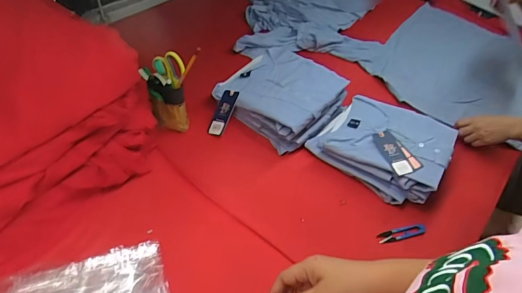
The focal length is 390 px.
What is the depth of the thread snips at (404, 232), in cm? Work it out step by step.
Edges: (376, 237), (426, 228)
Physical size ≈ 10.4 cm
Size in the image = √((426 - 376)² + (237 - 228)²) = 51 px
Depth = focal length · physical size / size in the image = 390 · 10.4 / 51 = 79.5 cm
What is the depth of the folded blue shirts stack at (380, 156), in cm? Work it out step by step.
Edges: (323, 128), (439, 186)
Physical size ≈ 30.9 cm
Size in the image = √((439 - 323)² + (186 - 128)²) = 130 px
Depth = focal length · physical size / size in the image = 390 · 30.9 / 130 = 92.7 cm
